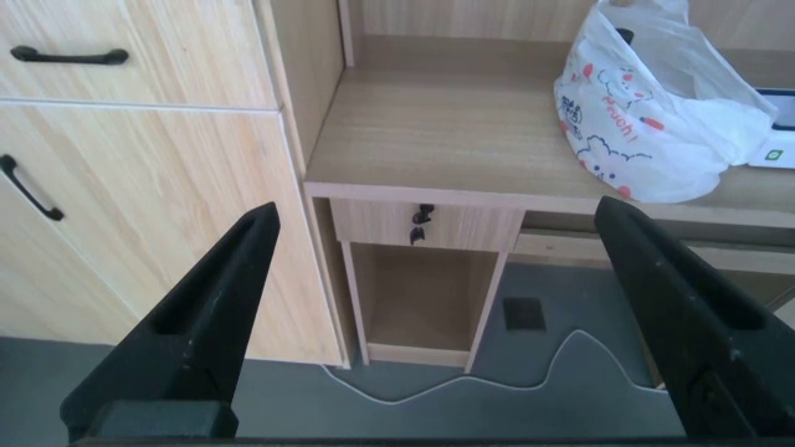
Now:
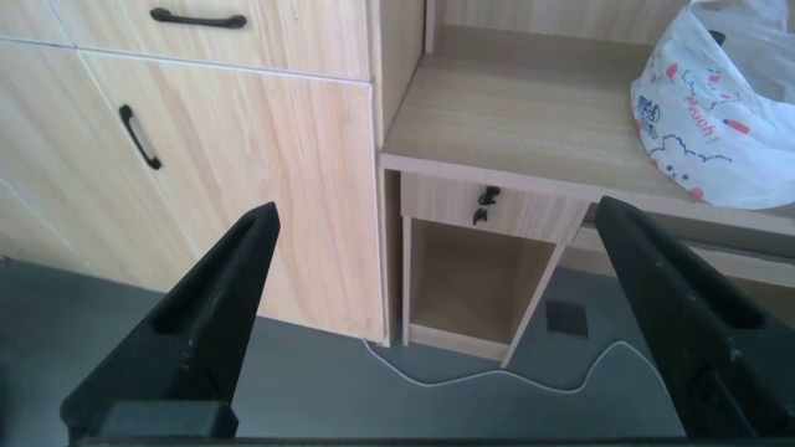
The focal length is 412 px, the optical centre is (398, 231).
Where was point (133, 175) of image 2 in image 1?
[33, 228]
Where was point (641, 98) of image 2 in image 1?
[564, 99]
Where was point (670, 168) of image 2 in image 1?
[597, 168]
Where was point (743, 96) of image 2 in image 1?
[655, 93]
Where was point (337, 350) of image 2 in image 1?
[295, 380]
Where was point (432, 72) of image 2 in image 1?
[356, 87]
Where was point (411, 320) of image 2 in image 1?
[368, 340]
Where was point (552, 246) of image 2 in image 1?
[495, 255]
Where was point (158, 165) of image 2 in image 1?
[59, 216]
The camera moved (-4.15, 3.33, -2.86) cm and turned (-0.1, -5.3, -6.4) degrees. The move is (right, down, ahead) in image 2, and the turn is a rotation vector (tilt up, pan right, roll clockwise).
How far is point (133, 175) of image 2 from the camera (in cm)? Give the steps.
Match in image 1: (33, 228)
Lens distortion: small
Corrected for the turn = (33, 228) rotated by (0.1, 5.3, 6.4) degrees = (98, 192)
Shift in x = 98 - 133 = -35 px
Pixels from centre = 98 - 398 = -300 px
Depth = (focal length · move right - pixels from centre · move ahead) / shift = (412 · (-4.15) - (-300) · (-2.86)) / (-35) = (-1709.8 - 858) / (-35) = -2567.8 / (-35) = 73.4 cm
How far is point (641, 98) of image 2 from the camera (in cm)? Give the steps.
Match in image 1: (564, 99)
Lens distortion: small
Corrected for the turn = (564, 99) rotated by (0.1, 5.3, 6.4) degrees = (625, 115)
Shift in y = 115 - 98 = 17 px
Pixels from centre = 115 - 231 = -116 px
Depth = (focal length · move down - pixels from centre · move ahead) / shift = (412 · 3.33 - (-116) · (-2.86)) / 17 = (1371.96 - 331.76) / 17 = 1040.2 / 17 = 61.2 cm
